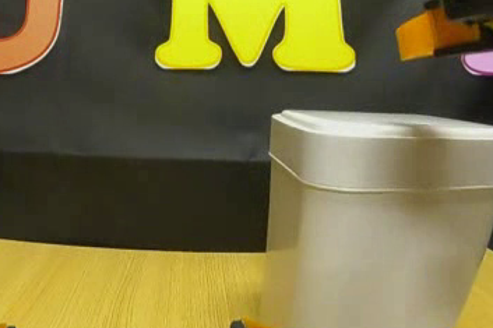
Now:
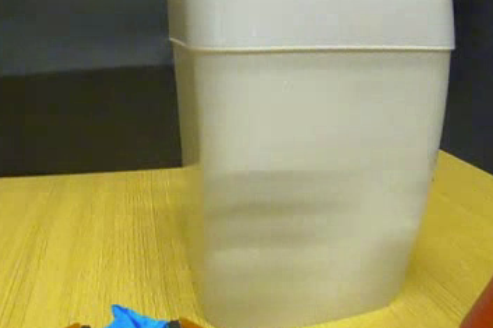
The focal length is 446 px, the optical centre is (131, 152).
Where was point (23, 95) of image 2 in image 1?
[113, 173]
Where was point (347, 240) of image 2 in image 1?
out of view
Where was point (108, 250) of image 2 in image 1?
[182, 325]
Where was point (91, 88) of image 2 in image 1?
[177, 173]
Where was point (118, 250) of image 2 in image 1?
[191, 326]
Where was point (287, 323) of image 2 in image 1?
out of view
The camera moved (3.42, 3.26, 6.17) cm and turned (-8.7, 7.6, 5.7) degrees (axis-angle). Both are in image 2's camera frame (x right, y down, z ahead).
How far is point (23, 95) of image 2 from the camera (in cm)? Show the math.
Same point in image 1: (113, 173)
Lens distortion: too large to triangulate
Estimated depth ≈ 63.0 cm
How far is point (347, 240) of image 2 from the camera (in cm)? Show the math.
Same point in image 1: out of view, so can't triangulate
Estimated depth ≈ 27.1 cm
